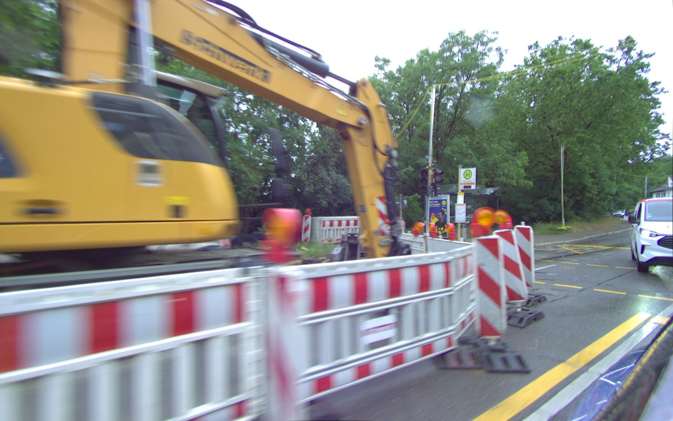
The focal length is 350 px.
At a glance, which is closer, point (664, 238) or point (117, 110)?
point (117, 110)

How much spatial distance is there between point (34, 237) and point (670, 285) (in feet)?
34.2

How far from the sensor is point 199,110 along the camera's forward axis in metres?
4.36

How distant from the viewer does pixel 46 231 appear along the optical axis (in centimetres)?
235

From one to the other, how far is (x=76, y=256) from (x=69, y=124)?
42.2 inches

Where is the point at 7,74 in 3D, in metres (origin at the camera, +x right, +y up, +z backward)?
(-2.23, 0.87, -2.39)

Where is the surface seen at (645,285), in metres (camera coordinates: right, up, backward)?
(6.52, -1.58, -7.23)

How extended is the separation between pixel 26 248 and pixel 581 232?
28.8 metres

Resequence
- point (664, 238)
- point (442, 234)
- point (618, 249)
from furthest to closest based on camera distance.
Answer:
point (618, 249) > point (664, 238) > point (442, 234)

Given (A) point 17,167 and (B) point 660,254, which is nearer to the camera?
(A) point 17,167

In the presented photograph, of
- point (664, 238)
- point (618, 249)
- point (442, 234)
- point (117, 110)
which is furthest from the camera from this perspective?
point (618, 249)

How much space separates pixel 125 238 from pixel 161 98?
162 centimetres

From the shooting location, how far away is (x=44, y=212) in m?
2.38

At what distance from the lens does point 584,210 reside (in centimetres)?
3047

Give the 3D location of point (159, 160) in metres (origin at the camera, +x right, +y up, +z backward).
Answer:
(-1.35, 0.34, -2.71)

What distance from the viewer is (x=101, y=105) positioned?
2560 millimetres

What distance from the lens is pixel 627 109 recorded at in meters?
25.3

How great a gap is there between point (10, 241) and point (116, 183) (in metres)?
0.70

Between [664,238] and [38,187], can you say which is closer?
[38,187]

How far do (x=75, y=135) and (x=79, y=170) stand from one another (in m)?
0.23

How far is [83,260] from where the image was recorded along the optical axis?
10.1ft

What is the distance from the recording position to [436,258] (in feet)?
24.0

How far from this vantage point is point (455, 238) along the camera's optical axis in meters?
18.2
